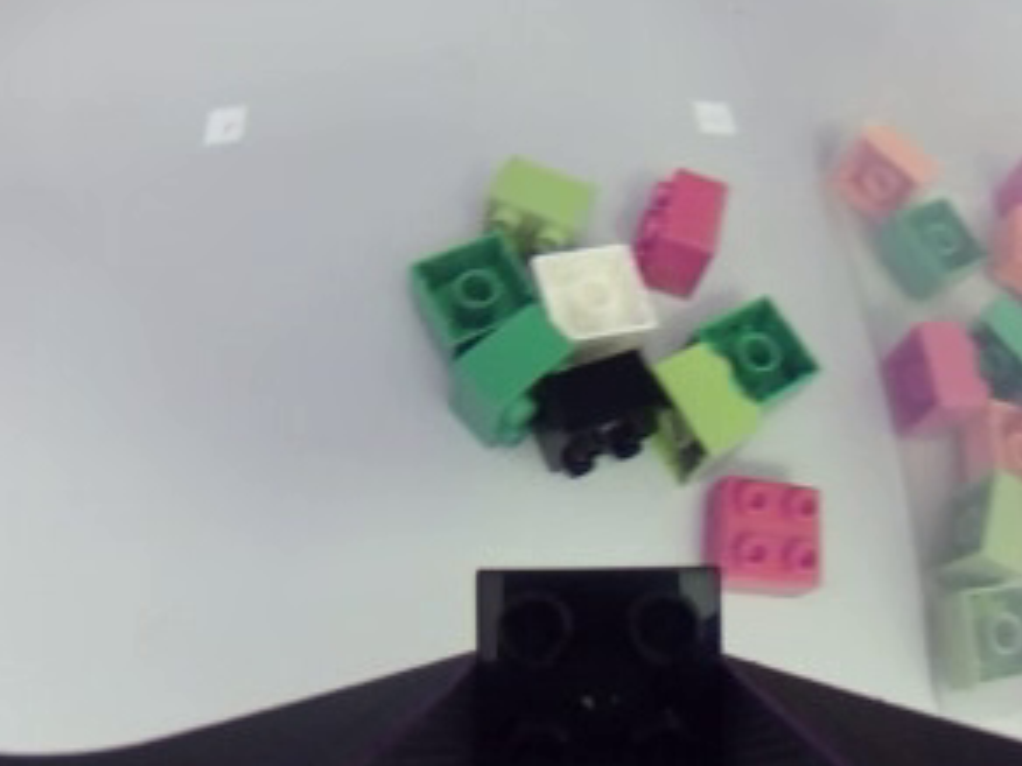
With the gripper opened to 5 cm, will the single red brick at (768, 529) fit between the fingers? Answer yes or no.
Yes.
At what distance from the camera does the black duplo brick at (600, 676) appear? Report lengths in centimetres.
About 9.6 cm.
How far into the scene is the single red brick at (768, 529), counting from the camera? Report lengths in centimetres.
About 23.1 cm.
